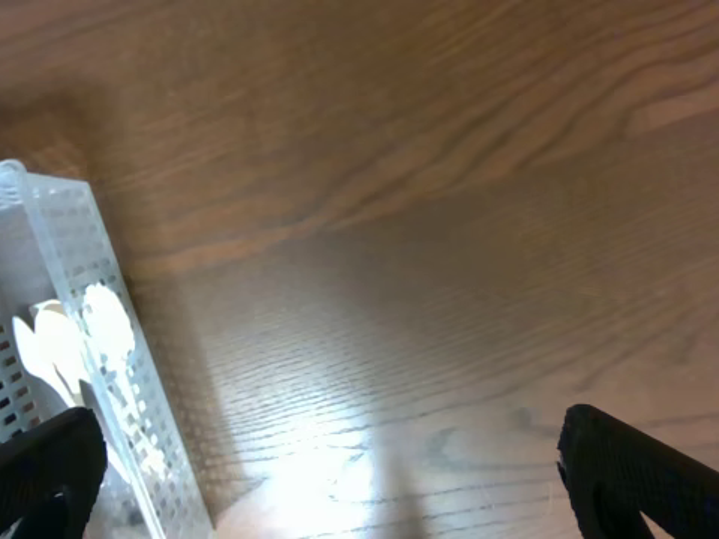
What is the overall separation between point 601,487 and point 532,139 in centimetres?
31.5

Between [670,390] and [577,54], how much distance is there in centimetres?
26.1

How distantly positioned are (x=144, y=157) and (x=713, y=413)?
48.0 centimetres

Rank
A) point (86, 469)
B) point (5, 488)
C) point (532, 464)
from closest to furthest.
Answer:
1. point (5, 488)
2. point (86, 469)
3. point (532, 464)

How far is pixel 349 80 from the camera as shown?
0.35 metres

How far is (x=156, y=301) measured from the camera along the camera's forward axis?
37.7cm

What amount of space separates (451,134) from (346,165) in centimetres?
7.9

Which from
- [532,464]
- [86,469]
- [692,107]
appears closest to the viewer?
[86,469]

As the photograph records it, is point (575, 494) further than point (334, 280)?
No

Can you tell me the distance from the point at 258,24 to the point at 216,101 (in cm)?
6.2

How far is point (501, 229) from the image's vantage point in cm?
37.0

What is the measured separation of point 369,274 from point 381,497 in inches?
7.43

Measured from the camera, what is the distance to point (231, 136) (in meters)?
0.36

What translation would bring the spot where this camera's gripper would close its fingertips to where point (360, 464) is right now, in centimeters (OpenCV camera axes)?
(0.8, 12.6, 30.6)

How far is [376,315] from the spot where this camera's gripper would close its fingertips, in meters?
0.29

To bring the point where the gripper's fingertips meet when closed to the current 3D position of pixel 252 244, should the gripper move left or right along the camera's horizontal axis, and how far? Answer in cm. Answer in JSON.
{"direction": "left", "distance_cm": 7.5}

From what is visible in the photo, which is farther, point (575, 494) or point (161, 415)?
point (161, 415)

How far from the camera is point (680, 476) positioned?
0.07 metres

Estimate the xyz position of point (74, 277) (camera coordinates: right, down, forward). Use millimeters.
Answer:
(-185, 5, 300)

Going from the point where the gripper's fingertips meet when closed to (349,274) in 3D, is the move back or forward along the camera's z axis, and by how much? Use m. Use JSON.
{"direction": "forward", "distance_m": 0.280}

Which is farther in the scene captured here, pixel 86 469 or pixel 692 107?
pixel 692 107

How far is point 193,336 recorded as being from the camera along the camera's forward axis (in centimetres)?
38.2

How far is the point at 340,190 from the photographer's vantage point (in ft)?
1.19

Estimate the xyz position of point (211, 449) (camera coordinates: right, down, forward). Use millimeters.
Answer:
(-124, 151, 398)

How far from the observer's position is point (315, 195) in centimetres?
36.4

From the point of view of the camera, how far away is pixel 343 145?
0.36 m

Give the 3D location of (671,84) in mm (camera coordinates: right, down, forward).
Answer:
(217, -129, 354)
